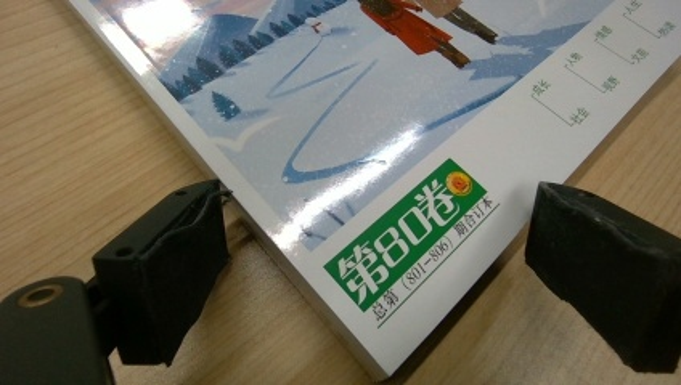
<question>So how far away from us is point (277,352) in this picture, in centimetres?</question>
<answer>It's roughly 9.4 cm from the lens.</answer>
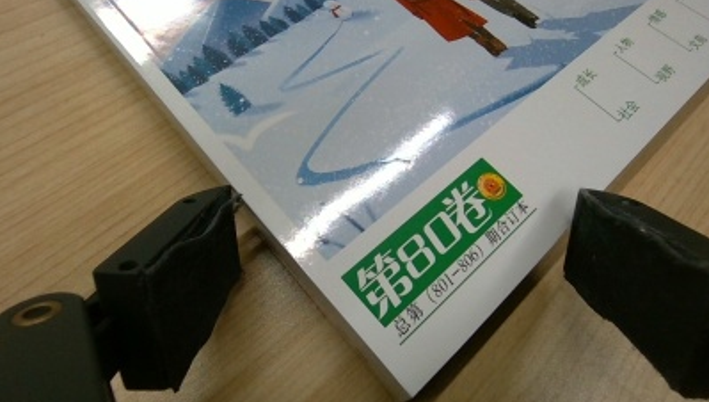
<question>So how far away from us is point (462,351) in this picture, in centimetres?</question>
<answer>It's roughly 10.0 cm from the lens.</answer>
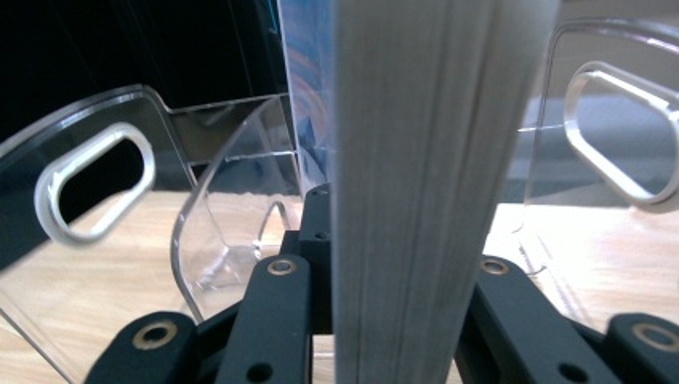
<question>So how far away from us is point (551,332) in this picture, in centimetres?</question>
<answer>It's roughly 5.7 cm from the lens.</answer>
